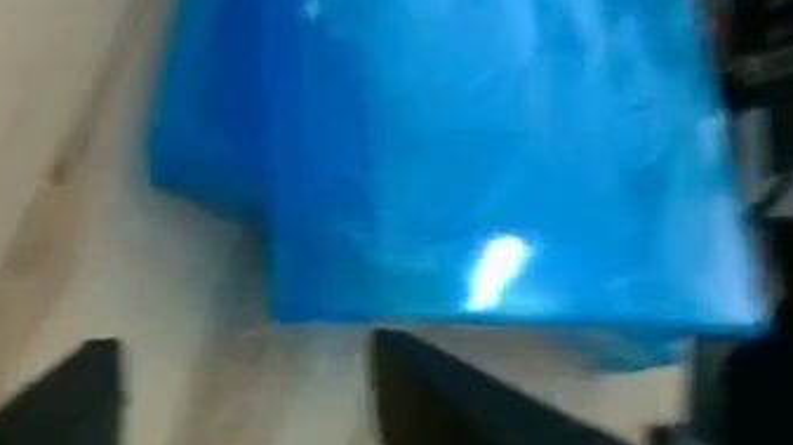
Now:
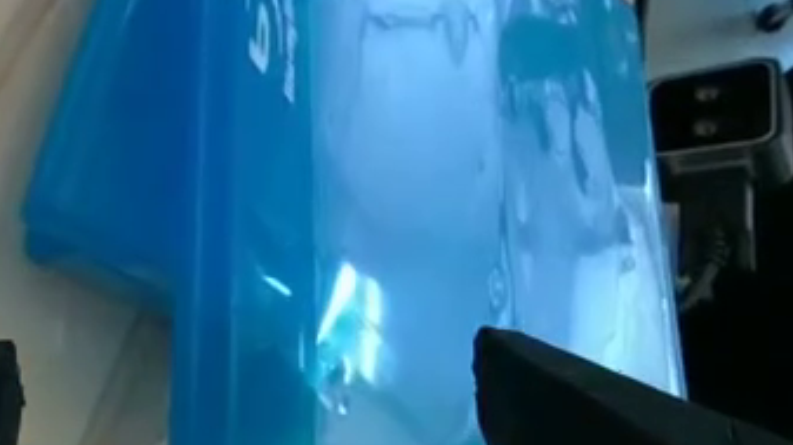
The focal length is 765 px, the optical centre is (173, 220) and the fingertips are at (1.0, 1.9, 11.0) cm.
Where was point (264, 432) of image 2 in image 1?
[343, 285]
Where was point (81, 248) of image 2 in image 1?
[196, 167]
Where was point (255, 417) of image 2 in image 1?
[335, 277]
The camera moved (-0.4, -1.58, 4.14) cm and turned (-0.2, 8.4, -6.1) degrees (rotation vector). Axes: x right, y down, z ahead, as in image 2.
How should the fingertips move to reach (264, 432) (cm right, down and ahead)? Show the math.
Same point in image 1: (343, 285)
Lens distortion: small
Without the rotation = (343, 285) rotated by (0.2, -8.4, 6.1) degrees = (221, 292)
Shift in y = 292 - 432 = -140 px
Pixels from centre = 292 - 220 = 72 px
Depth = (focal length * move down - pixels from centre * move ahead) / shift = (765 * (-1.58) - 72 * 4.14) / (-140) = (-1208.7 - 298.08) / (-140) = -1506.78 / (-140) = 10.8 cm
Right of the camera = (x - centre x) * depth / focal length = (264 - 173) * 10.8 / 765 = 1.3 cm
Down from the camera = (y - centre y) * depth / focal length = (432 - 220) * 10.8 / 765 = 3.0 cm
From the fingertips = (right, down, depth) - fingertips = (1.3, 3.0, 10.8) - (1.0, 1.9, 11.0) = (0.3, 1.1, -0.2) cm
Would closing now pinch that exact spot? yes
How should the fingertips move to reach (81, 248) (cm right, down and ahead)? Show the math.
Same point in image 1: (196, 167)
Lens distortion: small
Without the rotation = (196, 167) rotated by (0.2, -8.4, 6.1) degrees = (89, 161)
Shift in y = 161 - 248 = -87 px
Pixels from centre = 161 - 220 = -59 px
Depth = (focal length * move down - pixels from centre * move ahead) / shift = (765 * (-1.58) - (-59) * 4.14) / (-87) = (-1208.7 - (-244.26)) / (-87) = -964.44 / (-87) = 11.1 cm
Right of the camera = (x - centre x) * depth / focal length = (81 - 173) * 11.1 / 765 = -1.3 cm
Down from the camera = (y - centre y) * depth / focal length = (248 - 220) * 11.1 / 765 = 0.4 cm
From the fingertips = (right, down, depth) - fingertips = (-1.3, 0.4, 11.1) - (1.0, 1.9, 11.0) = (-2.3, -1.5, 0.1) cm
Would closing now pinch that exact spot? maybe
